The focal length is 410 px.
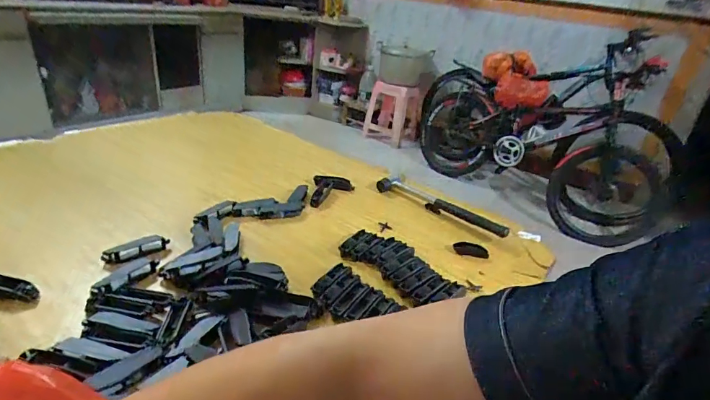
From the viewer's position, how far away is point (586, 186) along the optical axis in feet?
7.689

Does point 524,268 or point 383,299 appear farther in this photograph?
point 524,268

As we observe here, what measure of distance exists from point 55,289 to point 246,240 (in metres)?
0.218

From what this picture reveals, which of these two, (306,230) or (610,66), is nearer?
(306,230)

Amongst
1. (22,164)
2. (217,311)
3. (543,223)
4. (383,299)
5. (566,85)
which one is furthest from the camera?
(566,85)

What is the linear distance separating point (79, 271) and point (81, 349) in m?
0.152

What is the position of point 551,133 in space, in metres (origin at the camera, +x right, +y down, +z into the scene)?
(1.160, -0.389, 2.395)

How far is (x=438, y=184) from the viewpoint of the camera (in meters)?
2.871

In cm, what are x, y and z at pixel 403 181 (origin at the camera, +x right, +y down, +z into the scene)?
(9.0, -3.4, 75.2)

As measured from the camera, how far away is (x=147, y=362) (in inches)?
14.30

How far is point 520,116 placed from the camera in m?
2.559

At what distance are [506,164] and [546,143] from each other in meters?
0.281

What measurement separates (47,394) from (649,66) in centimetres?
293.6

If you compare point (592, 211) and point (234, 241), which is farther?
point (592, 211)

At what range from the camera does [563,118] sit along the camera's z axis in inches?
97.42

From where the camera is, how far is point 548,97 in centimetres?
252.0

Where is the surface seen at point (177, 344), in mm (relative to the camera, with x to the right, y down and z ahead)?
(-169, 137, 386)

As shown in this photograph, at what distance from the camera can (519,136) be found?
2.520m

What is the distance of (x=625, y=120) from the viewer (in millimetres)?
2368

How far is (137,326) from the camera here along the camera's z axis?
397 mm

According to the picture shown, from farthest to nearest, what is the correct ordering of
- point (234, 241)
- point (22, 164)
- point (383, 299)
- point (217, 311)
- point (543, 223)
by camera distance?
point (543, 223), point (22, 164), point (234, 241), point (383, 299), point (217, 311)

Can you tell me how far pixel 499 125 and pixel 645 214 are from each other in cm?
99.6

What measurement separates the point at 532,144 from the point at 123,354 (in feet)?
8.448
